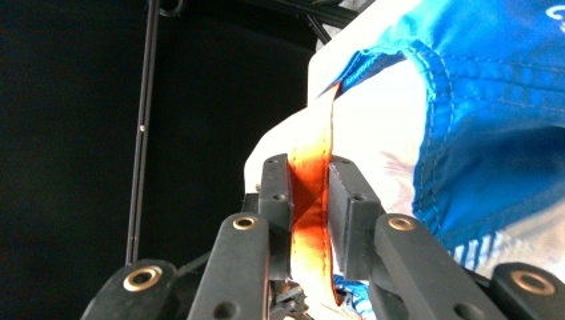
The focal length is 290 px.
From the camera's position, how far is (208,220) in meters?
1.27

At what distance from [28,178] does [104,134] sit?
0.29 meters

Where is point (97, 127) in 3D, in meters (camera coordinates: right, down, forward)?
(-0.735, -0.129, 1.149)

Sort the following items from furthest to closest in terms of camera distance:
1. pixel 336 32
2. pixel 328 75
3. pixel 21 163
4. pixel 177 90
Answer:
pixel 336 32
pixel 177 90
pixel 21 163
pixel 328 75

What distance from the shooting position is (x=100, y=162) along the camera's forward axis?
1.14 metres

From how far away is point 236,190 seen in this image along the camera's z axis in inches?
52.75

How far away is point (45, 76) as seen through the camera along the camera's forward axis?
1109mm

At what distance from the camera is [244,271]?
0.06 metres

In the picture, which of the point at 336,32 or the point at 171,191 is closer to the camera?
the point at 171,191

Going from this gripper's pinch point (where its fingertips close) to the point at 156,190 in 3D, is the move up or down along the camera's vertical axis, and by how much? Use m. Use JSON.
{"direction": "down", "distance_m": 0.119}

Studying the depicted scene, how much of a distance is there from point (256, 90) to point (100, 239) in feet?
3.04

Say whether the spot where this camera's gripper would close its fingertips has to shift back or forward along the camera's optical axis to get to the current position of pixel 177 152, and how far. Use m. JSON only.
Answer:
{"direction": "forward", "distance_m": 1.143}

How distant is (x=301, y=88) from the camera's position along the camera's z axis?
1541 mm

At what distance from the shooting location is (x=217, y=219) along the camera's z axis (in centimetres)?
128.8

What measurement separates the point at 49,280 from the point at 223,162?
0.77 m

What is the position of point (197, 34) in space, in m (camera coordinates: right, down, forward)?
(-0.400, -0.598, 1.372)

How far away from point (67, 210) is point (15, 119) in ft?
1.25

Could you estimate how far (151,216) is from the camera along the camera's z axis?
1176mm

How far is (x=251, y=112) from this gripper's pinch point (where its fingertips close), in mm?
1333

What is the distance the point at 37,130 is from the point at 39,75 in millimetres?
214

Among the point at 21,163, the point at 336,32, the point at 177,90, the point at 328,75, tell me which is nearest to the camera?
the point at 328,75

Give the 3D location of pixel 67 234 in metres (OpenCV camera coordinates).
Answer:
(-0.797, 0.276, 1.066)

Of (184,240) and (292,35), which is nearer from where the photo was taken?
(184,240)

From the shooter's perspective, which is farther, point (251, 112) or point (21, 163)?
point (251, 112)

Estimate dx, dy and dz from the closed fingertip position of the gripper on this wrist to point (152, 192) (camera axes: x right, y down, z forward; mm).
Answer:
(-543, 130, 1080)

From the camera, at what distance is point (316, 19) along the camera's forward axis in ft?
4.97

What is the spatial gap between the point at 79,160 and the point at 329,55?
103.7 centimetres
